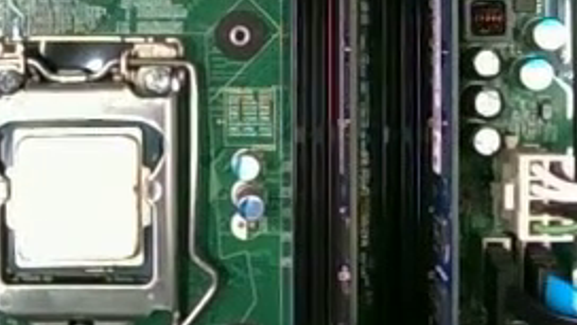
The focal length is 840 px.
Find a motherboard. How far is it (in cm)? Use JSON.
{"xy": [43, 141], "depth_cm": 19.7}
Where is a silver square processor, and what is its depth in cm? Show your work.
Position in the image: (77, 179)
Opposite edges: (75, 128), (75, 268)
Span in pixels = 268 − 128 = 140 px
Actual span ≈ 3.3 cm
Distance = focal length × actual span / span in pixels = 840 × 3.3 / 140 = 19.8 cm
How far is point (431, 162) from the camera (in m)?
0.186
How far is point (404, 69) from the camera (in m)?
0.195
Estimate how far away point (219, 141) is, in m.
0.203
